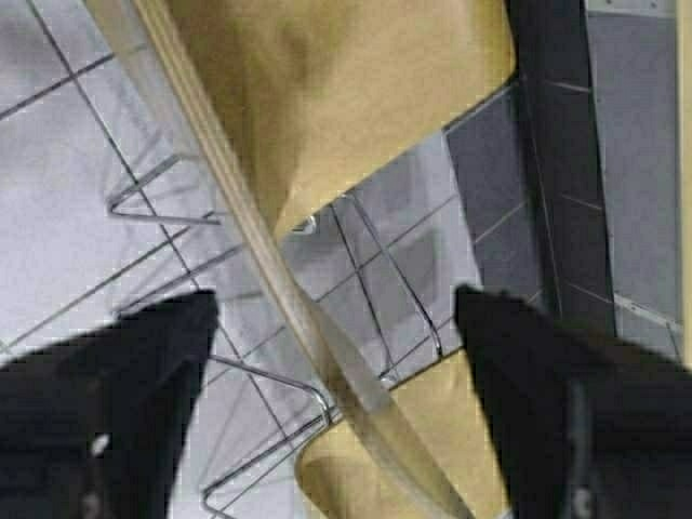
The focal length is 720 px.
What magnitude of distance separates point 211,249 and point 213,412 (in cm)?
29.5

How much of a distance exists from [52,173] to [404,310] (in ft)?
2.325

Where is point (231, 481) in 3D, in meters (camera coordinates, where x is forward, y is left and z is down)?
(1.297, 0.205, 0.369)

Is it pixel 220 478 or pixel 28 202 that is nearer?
pixel 28 202

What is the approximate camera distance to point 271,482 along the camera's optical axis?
1352 mm

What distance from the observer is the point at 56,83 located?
0.902 m

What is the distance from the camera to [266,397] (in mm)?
1281

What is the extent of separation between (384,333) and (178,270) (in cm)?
45.7

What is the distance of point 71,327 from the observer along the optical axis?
1029mm

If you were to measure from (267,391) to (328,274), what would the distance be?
0.778ft

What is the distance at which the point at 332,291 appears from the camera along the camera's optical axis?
50.30 inches

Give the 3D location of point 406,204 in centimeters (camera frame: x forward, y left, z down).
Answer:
(130.3, -11.1, -13.4)

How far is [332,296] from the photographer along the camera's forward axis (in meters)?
1.280

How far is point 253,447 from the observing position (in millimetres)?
1298

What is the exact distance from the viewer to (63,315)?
100.9 cm

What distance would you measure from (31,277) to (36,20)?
0.330m

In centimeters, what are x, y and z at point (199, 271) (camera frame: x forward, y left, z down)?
(112.5, 22.8, -1.0)

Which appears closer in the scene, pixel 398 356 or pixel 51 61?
pixel 51 61

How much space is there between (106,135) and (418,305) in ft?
2.255

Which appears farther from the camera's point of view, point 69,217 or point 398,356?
point 398,356

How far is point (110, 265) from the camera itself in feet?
3.367
